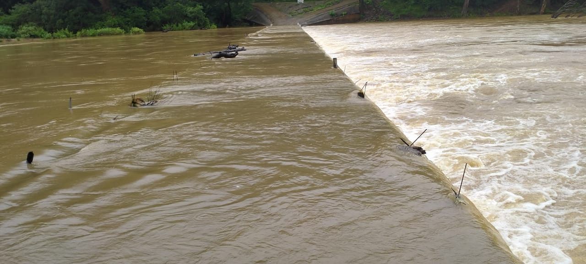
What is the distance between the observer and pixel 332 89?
7.96 meters

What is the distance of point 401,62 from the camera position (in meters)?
12.4

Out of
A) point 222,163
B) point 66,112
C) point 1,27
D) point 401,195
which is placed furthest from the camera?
point 1,27

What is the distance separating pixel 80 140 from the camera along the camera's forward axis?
5.12 metres

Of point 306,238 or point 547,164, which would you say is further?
point 547,164

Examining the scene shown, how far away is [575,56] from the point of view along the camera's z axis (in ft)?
38.2

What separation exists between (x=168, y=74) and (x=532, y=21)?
29.9 meters

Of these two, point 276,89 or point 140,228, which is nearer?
point 140,228

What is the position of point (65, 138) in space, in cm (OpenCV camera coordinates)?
(-280, 8, 516)

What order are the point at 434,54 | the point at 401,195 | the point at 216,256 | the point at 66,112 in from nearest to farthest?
the point at 216,256, the point at 401,195, the point at 66,112, the point at 434,54

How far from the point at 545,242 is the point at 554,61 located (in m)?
9.80

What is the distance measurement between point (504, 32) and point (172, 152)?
2207 cm

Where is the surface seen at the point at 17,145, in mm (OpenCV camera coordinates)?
(-3233, 159, 4922)

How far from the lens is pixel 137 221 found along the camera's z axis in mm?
3172

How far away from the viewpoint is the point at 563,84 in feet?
27.3

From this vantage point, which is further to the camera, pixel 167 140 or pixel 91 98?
pixel 91 98

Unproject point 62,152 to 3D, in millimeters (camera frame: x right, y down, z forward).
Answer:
(-2591, 229, 4703)

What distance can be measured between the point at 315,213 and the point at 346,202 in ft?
1.03

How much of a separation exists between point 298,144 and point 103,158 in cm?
213

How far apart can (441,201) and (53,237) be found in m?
2.95

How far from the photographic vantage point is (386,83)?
9.24 m

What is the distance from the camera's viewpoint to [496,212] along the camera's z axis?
3482 mm

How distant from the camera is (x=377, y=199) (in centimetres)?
346
